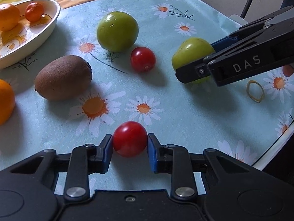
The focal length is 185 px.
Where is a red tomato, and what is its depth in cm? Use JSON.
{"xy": [130, 138], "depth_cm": 13.7}
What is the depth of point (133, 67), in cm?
21.8
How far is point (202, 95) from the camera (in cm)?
20.1
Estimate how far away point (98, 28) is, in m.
0.22
